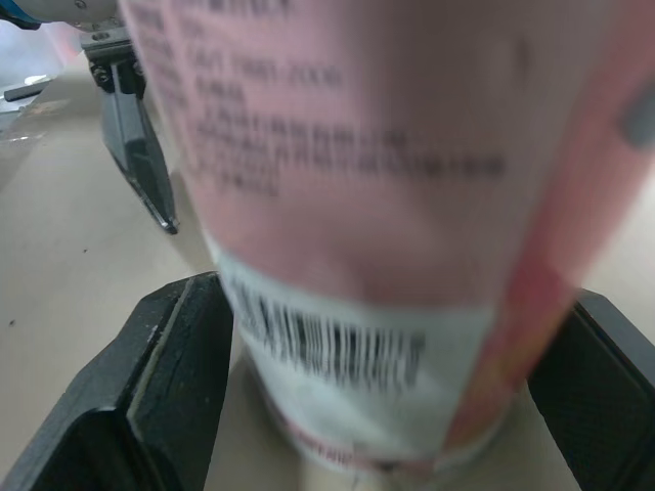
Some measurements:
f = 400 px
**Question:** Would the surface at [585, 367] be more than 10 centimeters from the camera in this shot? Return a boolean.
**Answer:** false

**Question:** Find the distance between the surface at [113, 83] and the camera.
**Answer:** 15.0 centimeters

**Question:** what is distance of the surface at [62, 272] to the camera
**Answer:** 11.9 centimeters

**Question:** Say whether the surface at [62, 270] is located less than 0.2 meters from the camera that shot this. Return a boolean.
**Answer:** true

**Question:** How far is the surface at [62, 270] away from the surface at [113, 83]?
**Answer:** 7.5 centimeters

